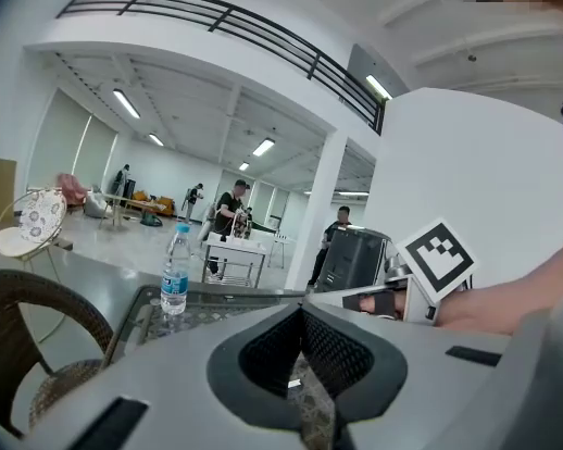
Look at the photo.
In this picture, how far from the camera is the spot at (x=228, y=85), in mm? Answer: 1798
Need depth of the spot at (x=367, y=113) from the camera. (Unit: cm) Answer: 234.0
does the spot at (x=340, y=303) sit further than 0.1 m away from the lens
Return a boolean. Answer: True
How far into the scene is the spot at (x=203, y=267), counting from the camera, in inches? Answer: 65.2
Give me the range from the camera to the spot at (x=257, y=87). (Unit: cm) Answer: 150.0
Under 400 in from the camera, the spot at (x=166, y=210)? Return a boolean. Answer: True
